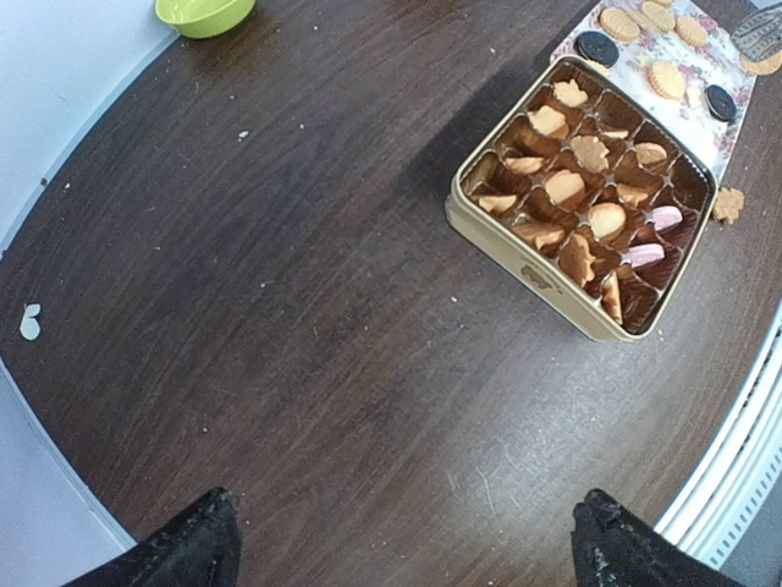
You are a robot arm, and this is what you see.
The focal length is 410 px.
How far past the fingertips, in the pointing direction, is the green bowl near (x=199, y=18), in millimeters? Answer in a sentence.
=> The along-axis distance from the fingertips to the green bowl near (x=199, y=18) works out to 316 millimeters.
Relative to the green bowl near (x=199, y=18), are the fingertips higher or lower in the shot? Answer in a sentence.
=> The fingertips are lower in the shot.
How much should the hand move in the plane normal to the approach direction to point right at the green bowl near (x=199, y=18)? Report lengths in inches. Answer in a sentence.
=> In the gripper's own frame, pointing the fingers straight at the green bowl near (x=199, y=18) calls for a shift of 7.8 inches left and 8.5 inches up.
